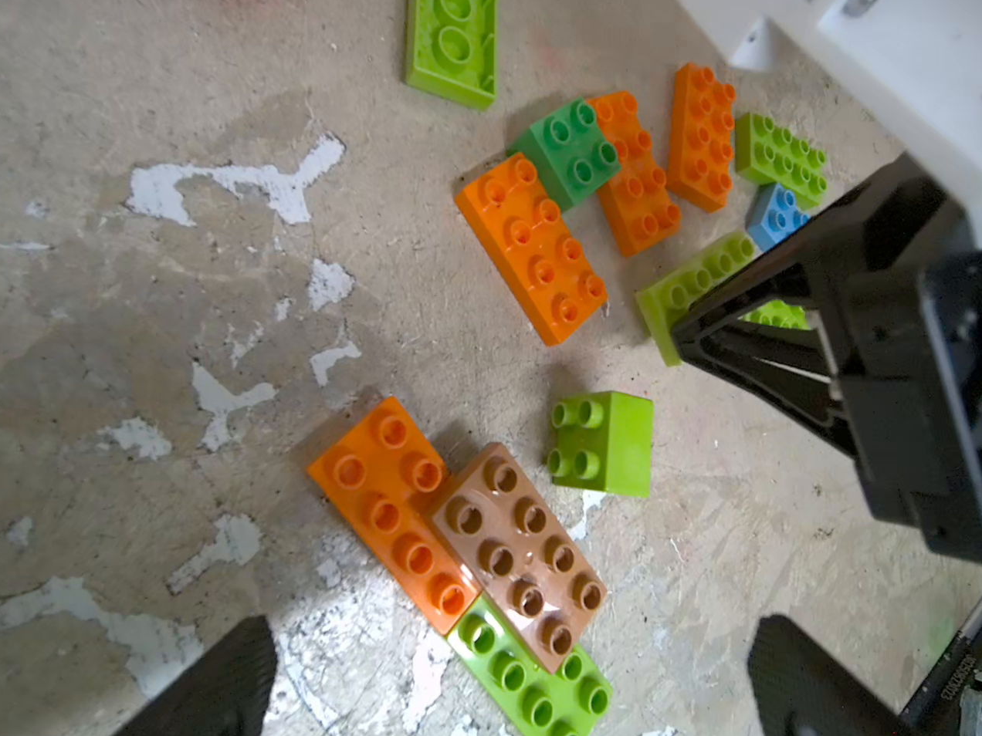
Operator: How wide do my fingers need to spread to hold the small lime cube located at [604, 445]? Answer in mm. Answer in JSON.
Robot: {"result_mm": 35}
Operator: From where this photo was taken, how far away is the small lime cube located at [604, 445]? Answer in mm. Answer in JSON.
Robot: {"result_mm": 172}
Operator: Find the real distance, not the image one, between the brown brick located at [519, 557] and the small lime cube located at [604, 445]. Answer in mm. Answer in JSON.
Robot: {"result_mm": 43}
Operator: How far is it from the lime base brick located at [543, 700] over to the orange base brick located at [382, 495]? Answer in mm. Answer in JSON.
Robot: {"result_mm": 82}
